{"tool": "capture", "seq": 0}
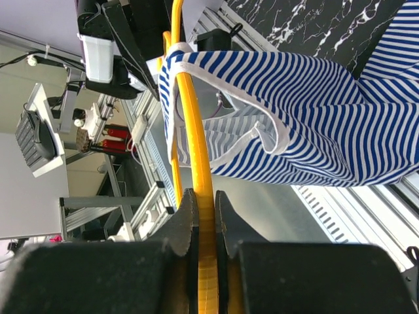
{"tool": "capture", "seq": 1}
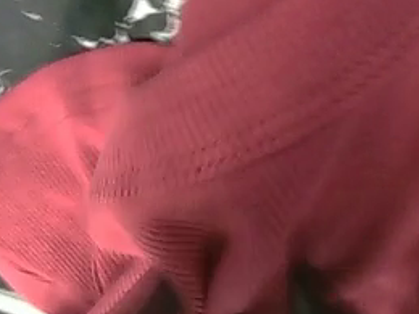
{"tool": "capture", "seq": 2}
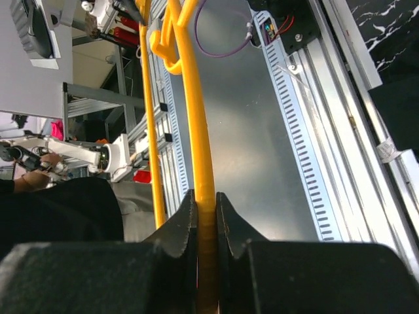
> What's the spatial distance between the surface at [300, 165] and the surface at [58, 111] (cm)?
215.2 centimetres
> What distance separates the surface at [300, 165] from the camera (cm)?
47.8 centimetres
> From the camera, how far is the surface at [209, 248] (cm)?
10.3 centimetres
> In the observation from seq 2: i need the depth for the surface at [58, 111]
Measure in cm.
205.8 centimetres
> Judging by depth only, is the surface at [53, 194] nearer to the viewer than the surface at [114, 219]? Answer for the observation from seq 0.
yes
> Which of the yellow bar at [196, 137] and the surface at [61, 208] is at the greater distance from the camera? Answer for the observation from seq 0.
the surface at [61, 208]
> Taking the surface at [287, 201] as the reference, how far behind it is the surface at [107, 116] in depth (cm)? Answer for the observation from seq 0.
86.5 centimetres
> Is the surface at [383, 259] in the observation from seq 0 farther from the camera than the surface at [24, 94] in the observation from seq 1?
no
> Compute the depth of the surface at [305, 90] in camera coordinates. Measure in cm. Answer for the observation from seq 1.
12.2 centimetres
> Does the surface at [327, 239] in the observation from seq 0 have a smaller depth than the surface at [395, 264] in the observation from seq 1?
no
